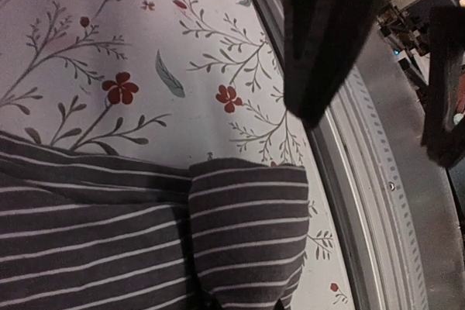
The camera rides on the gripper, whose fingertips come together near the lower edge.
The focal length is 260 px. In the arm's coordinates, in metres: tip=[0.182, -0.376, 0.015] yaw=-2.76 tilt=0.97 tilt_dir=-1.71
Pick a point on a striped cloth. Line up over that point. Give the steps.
Striped cloth: at (249, 208)
Where the gripper would land: (246, 308)
Offset right in the image ≈ -0.014 m
Offset up in the image ≈ 0.035 m
Image right, in the arm's axes = (cos(yaw), sin(yaw)) = (cos(-2.76), sin(-2.76)) = (-0.928, -0.372)
Image up, in the arm's axes = (-sin(yaw), cos(yaw)) = (0.372, -0.928)
Move = offset right * image right + offset up * image up = -0.014 * (-0.928, -0.372) + 0.035 * (0.372, -0.928) = (0.026, -0.027) m
Target = tip + move = (0.182, -0.376) + (0.026, -0.027) = (0.208, -0.403) m
Distance to move = sqrt(0.026^2 + (-0.027)^2) = 0.037 m
Lined up already (within 0.02 m)? 0.037 >= 0.02, so no
